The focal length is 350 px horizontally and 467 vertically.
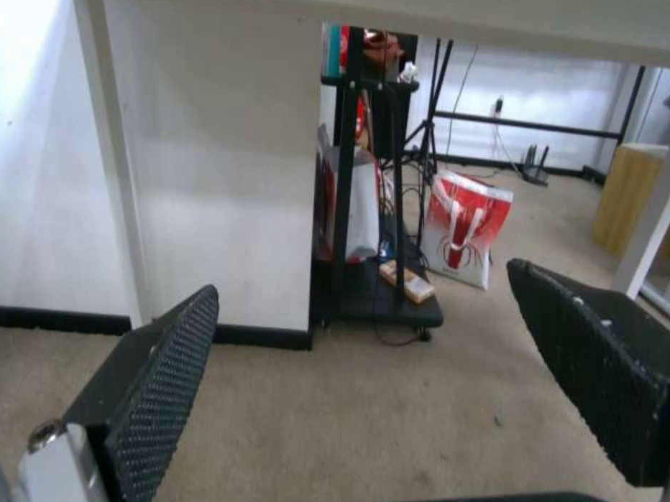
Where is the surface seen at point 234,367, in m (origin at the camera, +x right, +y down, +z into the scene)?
(-0.269, 0.236, 0.936)

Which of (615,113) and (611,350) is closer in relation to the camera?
(611,350)

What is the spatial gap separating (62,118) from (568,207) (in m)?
2.717

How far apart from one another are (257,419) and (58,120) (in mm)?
692

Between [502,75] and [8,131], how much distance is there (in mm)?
2979

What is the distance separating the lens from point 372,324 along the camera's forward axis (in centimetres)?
113.4

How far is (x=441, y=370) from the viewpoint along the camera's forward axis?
1.010 meters

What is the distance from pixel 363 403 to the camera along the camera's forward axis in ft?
2.907

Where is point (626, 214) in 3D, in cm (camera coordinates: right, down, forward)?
(147.4, -13.9, 176.3)

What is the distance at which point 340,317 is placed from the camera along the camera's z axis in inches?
41.35

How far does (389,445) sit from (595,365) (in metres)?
0.792

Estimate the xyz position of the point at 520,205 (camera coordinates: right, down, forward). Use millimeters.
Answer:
(1193, -217, 2251)

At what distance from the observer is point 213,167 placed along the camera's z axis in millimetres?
835

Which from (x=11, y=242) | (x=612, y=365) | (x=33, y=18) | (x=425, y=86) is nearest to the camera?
(x=612, y=365)

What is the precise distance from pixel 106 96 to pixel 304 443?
680mm

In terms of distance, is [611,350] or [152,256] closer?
[611,350]

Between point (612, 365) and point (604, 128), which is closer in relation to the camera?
point (612, 365)

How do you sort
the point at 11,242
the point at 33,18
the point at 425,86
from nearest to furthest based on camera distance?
the point at 33,18
the point at 11,242
the point at 425,86

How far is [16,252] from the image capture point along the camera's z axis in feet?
2.923

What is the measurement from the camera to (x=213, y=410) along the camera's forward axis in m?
0.826

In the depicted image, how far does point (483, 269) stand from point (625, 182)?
3.414 feet

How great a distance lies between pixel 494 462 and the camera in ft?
2.605

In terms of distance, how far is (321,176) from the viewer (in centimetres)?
116.2
